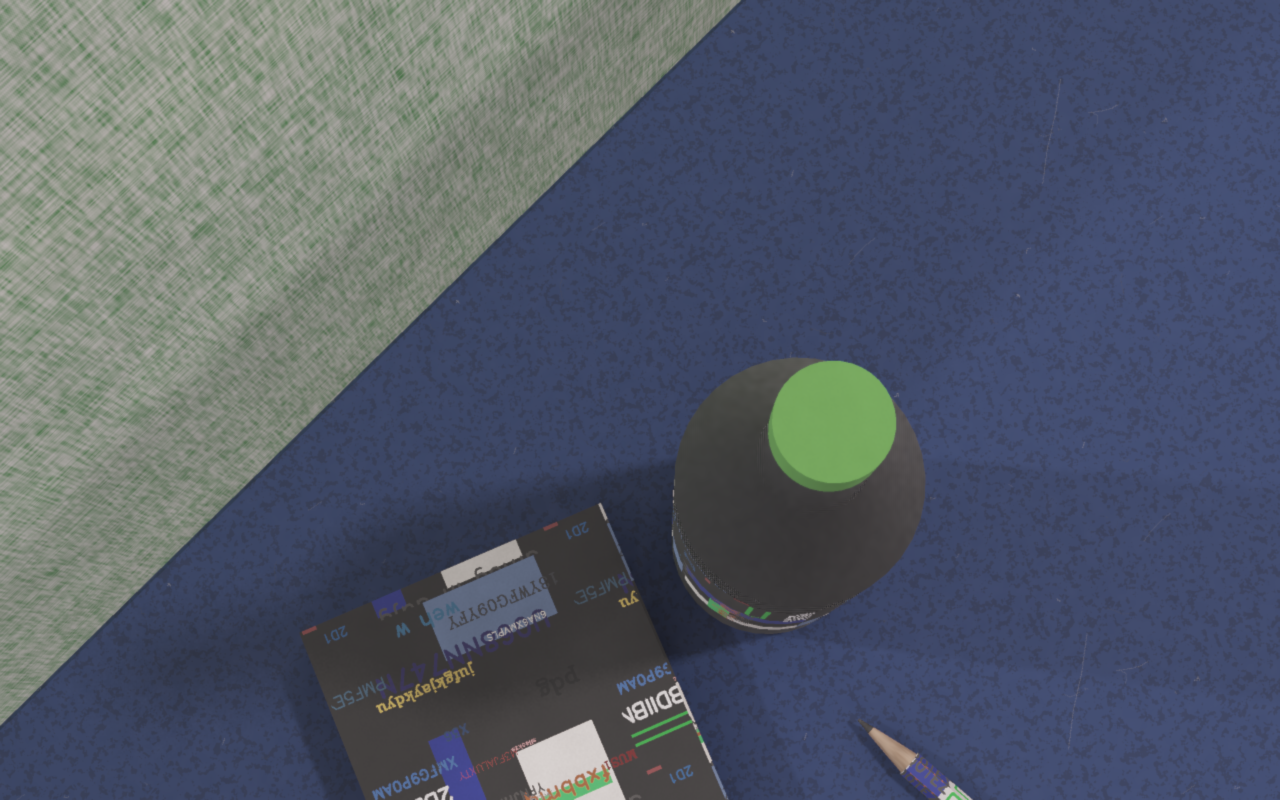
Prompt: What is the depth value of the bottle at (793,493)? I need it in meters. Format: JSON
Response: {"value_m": 0.487}

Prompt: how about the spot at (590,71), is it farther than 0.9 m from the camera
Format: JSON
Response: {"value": true}

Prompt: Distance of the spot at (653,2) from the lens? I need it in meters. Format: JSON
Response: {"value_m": 1.238}

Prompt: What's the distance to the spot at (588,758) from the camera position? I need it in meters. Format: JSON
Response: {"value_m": 0.713}

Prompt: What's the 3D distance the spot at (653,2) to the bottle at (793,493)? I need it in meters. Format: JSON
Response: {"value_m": 0.805}

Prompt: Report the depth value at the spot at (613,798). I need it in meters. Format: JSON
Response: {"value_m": 0.710}

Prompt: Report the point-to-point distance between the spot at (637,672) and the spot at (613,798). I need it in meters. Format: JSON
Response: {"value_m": 0.048}

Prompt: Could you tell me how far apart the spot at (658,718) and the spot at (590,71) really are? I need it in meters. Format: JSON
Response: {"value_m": 0.631}

